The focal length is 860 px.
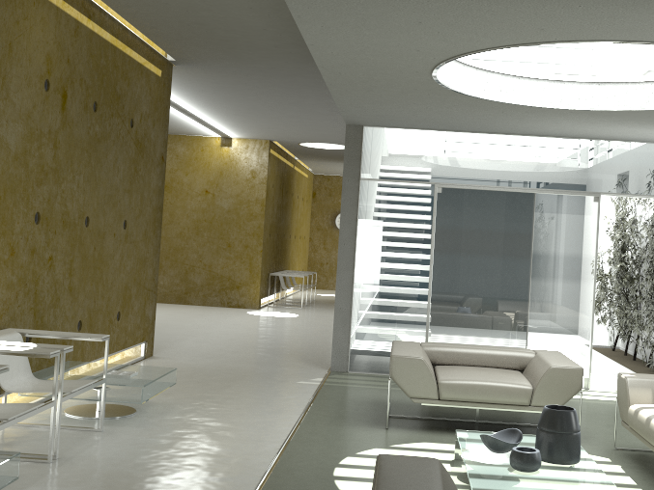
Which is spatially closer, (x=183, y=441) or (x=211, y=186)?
(x=183, y=441)

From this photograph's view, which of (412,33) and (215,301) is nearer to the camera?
(412,33)

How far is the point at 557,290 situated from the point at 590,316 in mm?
446

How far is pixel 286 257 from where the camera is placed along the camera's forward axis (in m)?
20.1

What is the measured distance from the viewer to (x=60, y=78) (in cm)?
676

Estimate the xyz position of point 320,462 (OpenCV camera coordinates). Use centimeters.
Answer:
(-4, 139, 552)

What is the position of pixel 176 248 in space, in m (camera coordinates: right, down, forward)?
(-2.91, 0.06, 16.83)

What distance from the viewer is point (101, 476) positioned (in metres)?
4.98

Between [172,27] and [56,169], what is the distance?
6.43 ft

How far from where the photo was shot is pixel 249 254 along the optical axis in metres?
16.7

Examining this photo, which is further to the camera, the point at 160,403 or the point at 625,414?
the point at 160,403

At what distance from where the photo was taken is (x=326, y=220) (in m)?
24.5

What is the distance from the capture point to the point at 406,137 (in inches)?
366

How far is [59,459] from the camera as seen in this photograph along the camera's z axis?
530 cm

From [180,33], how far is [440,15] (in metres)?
4.12

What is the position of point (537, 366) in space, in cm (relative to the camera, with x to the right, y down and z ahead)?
(169, 97, 682)

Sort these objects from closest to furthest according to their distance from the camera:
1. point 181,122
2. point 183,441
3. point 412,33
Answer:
1. point 412,33
2. point 183,441
3. point 181,122

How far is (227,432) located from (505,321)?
3978 millimetres

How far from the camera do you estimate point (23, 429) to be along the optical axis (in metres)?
6.02

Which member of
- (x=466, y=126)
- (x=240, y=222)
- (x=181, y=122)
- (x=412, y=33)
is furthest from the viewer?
(x=240, y=222)

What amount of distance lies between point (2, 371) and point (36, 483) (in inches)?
28.1

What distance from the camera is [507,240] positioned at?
9.16m

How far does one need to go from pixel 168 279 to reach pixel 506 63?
436 inches
